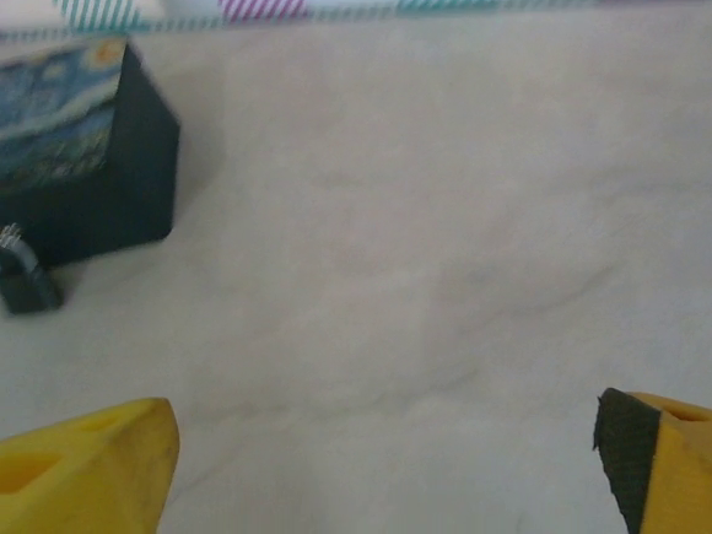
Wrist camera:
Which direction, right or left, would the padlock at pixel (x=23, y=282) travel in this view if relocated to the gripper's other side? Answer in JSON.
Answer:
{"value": "right"}
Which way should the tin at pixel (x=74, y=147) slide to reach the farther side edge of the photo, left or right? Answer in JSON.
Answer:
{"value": "right"}
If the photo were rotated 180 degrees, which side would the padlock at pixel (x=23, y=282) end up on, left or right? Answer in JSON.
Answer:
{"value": "right"}
